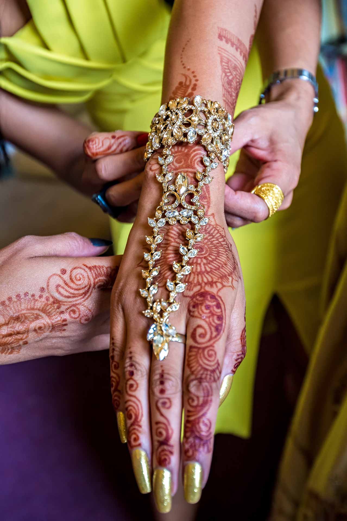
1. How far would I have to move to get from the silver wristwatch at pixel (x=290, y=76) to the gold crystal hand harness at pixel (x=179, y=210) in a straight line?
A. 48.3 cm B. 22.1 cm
B
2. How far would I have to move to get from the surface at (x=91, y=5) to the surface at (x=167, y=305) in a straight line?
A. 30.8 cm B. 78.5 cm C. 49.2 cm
A
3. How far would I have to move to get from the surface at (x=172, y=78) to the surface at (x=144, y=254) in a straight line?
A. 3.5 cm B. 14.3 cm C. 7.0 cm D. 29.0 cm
B
